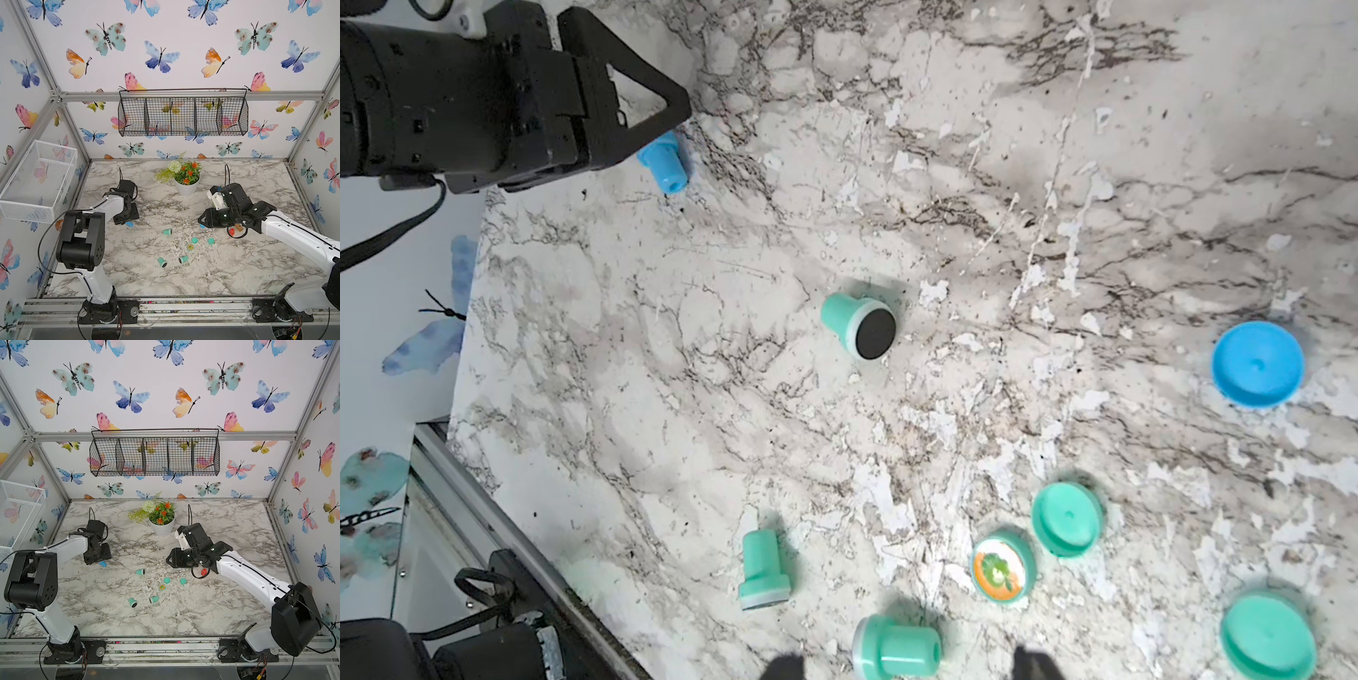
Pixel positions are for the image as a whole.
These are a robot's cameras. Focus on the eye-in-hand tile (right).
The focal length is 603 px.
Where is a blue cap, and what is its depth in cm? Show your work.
Position in the image: (1255, 364)
Edge pixels: (1258, 321), (1258, 408)
Span in the image = 408 − 321 = 87 px
Physical span ≈ 2.7 cm
Depth = focal length × physical span / span in the image = 603 × 2.7 / 87 = 18.7 cm
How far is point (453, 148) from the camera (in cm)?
24.8
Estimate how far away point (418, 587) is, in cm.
58.9
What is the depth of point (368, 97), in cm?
21.8
